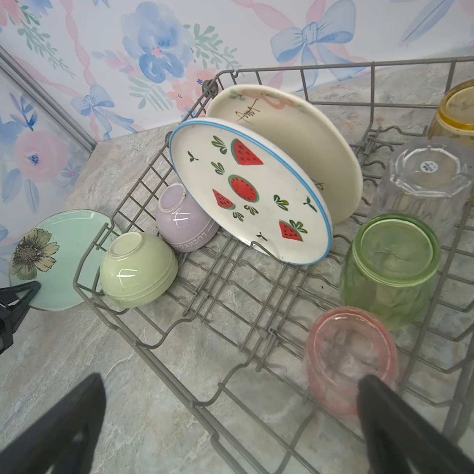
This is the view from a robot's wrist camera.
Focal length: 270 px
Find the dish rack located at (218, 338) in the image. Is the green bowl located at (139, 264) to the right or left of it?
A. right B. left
B. left
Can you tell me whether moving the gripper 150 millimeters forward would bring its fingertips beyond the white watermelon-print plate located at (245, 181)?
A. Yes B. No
B. No
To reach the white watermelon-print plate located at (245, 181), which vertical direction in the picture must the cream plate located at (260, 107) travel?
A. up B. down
B. down
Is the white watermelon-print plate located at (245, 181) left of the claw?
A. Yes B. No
B. No
